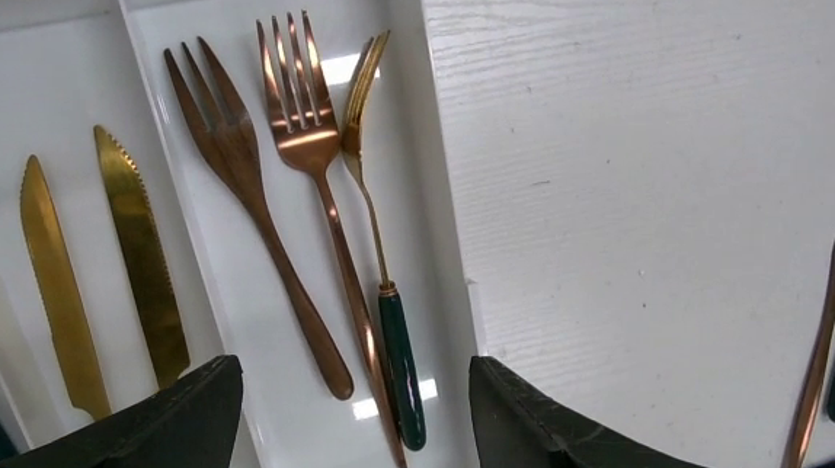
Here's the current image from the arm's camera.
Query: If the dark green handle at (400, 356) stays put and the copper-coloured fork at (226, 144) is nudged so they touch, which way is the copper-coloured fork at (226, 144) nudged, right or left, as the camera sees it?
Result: right
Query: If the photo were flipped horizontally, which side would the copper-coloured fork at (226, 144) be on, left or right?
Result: right
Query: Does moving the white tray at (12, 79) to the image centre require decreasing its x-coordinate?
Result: no
